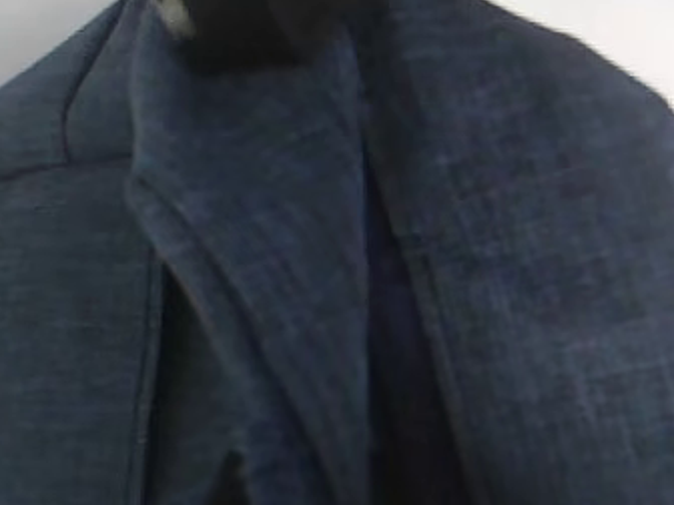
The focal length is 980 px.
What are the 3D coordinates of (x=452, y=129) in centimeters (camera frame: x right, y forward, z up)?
(1.4, 12.3, 1.5)

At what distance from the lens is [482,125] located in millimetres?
124

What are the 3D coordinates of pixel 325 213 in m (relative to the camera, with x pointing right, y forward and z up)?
(-0.001, 0.108, 0.004)

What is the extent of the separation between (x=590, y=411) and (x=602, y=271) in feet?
0.058

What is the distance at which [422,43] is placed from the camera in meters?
0.128

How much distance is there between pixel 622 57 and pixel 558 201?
252mm

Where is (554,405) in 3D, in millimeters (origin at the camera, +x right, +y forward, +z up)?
(24, 112, -17)

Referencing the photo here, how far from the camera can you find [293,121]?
114mm

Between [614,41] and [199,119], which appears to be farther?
[614,41]

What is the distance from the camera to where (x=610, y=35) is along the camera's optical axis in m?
0.353

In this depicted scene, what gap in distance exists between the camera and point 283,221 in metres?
0.107

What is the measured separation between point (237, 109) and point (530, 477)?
0.053m

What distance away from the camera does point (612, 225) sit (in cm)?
12.3

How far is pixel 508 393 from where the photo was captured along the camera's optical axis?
0.366ft

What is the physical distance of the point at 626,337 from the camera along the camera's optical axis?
0.118 metres

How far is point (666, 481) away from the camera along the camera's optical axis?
4.42 inches

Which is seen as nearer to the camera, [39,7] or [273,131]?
[273,131]

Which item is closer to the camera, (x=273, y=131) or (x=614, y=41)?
(x=273, y=131)

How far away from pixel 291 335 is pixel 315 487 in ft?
0.050
